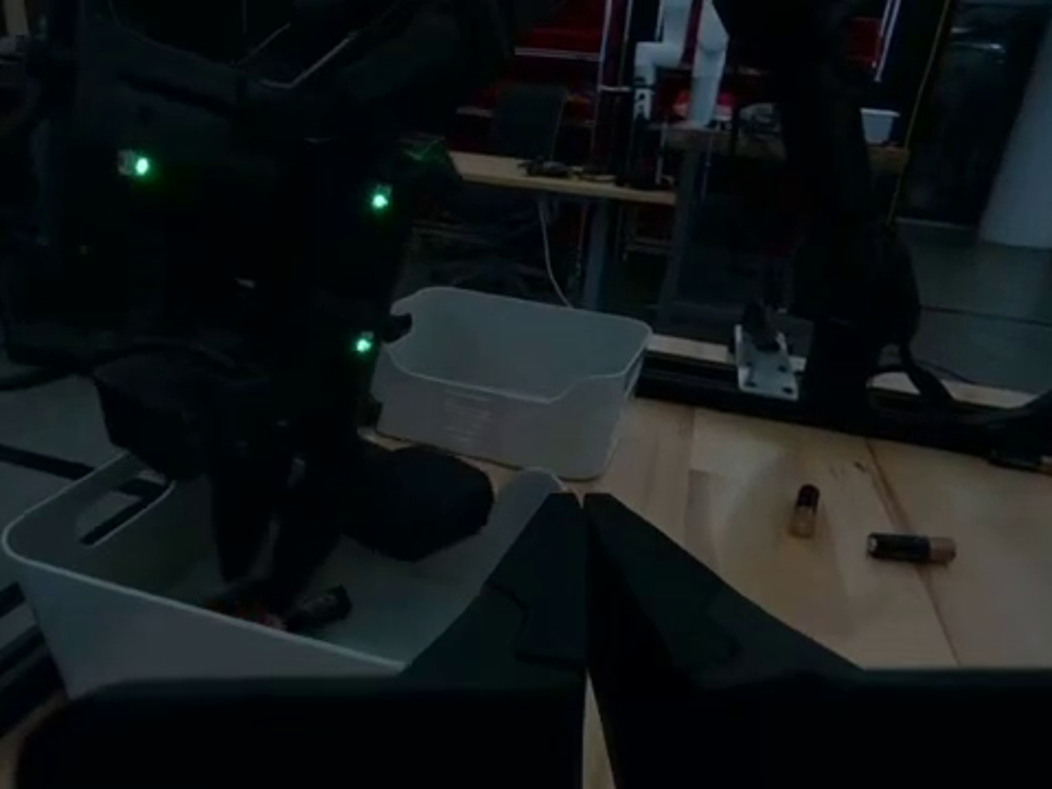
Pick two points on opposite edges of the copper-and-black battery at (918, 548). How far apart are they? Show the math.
True span ≈ 5.5 cm
Opposite edges: (868, 545), (955, 551)
Span in pixels = √((955 − 868)² + (551 − 545)²) = 87 px
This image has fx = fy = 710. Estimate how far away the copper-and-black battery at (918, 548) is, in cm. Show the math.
Depth = focal length × true span ÷ span in pixels = 710 × 5.5 ÷ 87 = 44.9 cm
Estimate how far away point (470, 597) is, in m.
0.355
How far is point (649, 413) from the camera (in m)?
0.597
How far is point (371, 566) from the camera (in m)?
0.370
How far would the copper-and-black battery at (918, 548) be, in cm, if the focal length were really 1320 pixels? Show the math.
Depth = focal length × true span ÷ span in pixels = 1320 × 5.5 ÷ 87 = 83.4 cm
